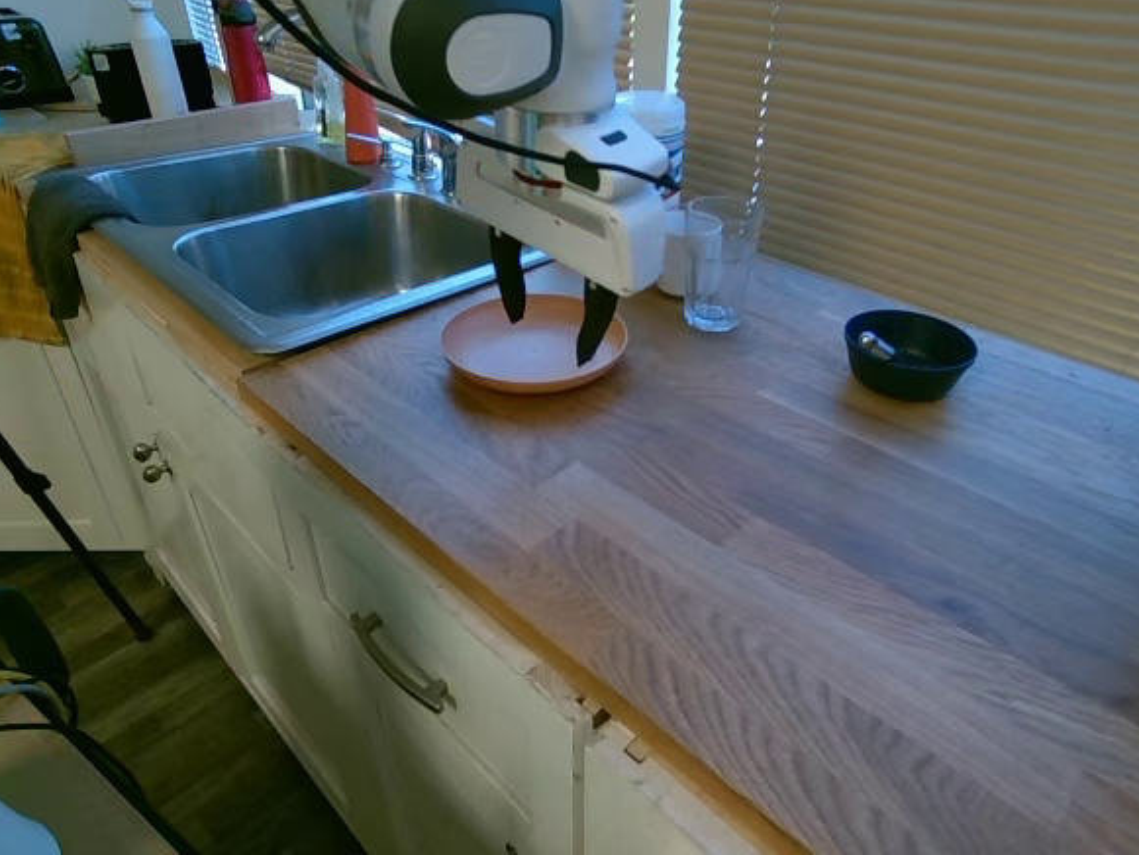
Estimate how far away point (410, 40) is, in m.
0.419
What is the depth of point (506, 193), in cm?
60.5
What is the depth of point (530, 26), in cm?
44.1
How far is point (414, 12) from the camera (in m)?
0.413
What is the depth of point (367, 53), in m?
0.450
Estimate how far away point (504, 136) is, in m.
0.536
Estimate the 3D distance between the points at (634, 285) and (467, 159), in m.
0.183
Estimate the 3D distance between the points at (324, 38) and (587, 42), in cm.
16.9
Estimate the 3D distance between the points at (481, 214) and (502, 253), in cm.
3.7
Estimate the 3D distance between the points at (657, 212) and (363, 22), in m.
0.222
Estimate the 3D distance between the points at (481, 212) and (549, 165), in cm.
12.8
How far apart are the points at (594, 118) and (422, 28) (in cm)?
14.4
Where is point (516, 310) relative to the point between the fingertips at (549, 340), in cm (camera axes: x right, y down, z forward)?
-3.0, -2.7, 1.0
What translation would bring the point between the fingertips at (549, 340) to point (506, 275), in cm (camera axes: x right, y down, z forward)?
-3.7, -5.5, -1.7
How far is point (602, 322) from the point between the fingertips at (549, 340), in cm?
7.1
